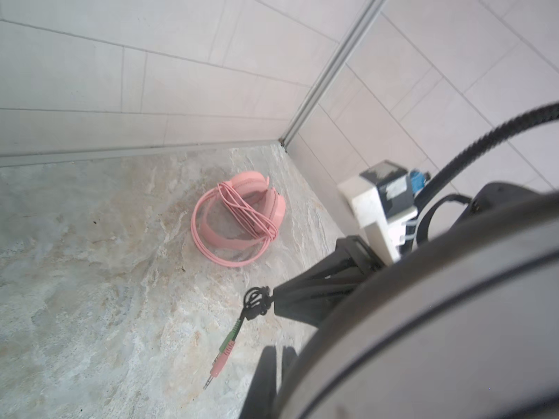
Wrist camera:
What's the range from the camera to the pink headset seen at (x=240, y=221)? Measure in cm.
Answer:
Its depth is about 57.5 cm.
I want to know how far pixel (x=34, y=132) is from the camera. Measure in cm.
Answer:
It's about 41.0 cm away.
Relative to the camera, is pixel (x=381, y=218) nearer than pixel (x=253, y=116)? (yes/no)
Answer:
yes
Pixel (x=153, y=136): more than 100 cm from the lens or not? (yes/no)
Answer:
no
